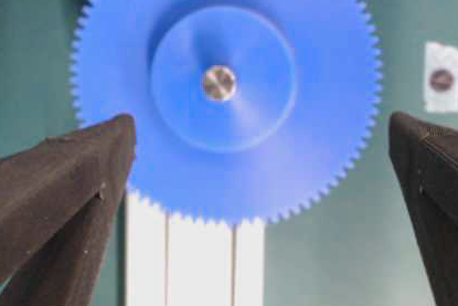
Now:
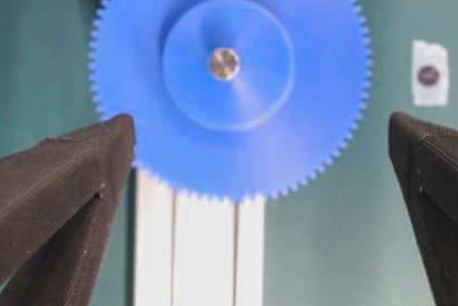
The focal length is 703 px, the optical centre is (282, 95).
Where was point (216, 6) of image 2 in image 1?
[210, 15]
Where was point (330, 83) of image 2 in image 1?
[336, 98]
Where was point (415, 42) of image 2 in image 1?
[427, 44]
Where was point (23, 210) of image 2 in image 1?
on the gripper
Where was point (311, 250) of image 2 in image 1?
[315, 267]
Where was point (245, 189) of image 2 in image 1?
[243, 213]
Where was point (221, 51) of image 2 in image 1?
[215, 70]
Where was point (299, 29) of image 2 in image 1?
[302, 39]
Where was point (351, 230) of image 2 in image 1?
[357, 246]
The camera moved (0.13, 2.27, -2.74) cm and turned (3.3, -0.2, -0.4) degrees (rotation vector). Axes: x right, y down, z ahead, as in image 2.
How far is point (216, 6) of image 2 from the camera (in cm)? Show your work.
In image 1: (210, 15)
Lens distortion: small
Corrected for the turn = (210, 15) rotated by (-3.3, 0.2, 0.4) degrees = (213, 55)
Shift in y = 55 − 6 = 49 px
Pixels from centre = 55 − 95 = -40 px
Depth = (focal length × move down − pixels from centre × move ahead) ÷ shift = (703 × 2.27 − (-40) × (-2.74)) ÷ 49 = (1595.81 − 109.6) ÷ 49 = 1486.21 ÷ 49 = 30.3 cm
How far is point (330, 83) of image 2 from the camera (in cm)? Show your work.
In image 1: (336, 98)
Lens distortion: small
Corrected for the turn = (336, 98) rotated by (-3.3, 0.2, 0.4) degrees = (338, 139)
Shift in y = 139 − 83 = 56 px
Pixels from centre = 139 − 95 = 44 px
Depth = (focal length × move down − pixels from centre × move ahead) ÷ shift = (703 × 2.27 − 44 × (-2.74)) ÷ 56 = (1595.81 − (-120.56)) ÷ 56 = 1716.37 ÷ 56 = 30.6 cm
